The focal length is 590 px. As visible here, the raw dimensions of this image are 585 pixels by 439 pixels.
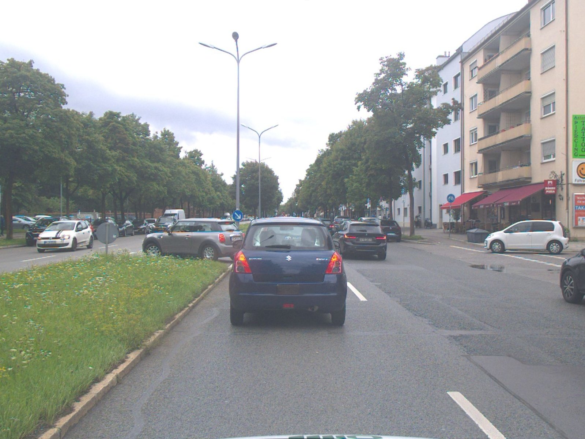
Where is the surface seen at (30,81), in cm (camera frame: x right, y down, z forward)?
(-1595, -800, 3622)

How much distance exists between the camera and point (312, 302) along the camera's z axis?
7971 millimetres

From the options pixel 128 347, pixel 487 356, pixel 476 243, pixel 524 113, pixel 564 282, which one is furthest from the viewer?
pixel 524 113

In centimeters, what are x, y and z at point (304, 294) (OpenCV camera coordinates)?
(16, 97, 801)

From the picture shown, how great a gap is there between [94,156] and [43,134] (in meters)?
6.06

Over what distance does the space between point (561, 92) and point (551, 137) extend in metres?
2.68

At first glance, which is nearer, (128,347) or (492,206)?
(128,347)

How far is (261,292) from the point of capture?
26.2ft

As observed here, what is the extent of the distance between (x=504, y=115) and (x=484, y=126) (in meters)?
4.47

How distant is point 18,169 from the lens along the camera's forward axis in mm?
38417

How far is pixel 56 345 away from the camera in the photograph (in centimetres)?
538

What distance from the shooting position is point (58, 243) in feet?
91.9

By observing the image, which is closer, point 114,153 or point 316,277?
point 316,277

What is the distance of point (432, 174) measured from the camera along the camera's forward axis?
2540 inches

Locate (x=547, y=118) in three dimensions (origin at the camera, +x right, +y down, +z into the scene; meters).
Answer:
(16.04, -6.06, 36.80)

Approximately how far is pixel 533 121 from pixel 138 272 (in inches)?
1307

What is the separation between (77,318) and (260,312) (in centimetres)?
247

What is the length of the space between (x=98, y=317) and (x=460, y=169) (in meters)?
50.8

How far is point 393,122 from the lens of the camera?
4114cm

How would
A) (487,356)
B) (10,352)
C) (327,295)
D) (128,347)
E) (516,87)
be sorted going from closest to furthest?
1. (10,352)
2. (128,347)
3. (487,356)
4. (327,295)
5. (516,87)

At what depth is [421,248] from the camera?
30.6m

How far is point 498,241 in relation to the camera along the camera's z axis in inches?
1049

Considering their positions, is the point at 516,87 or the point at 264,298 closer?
the point at 264,298
